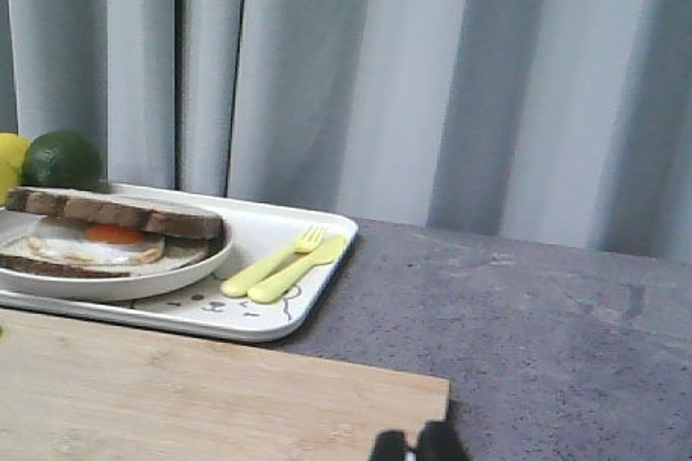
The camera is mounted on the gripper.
The span of the fried egg along its longest direction is 9.8 cm.
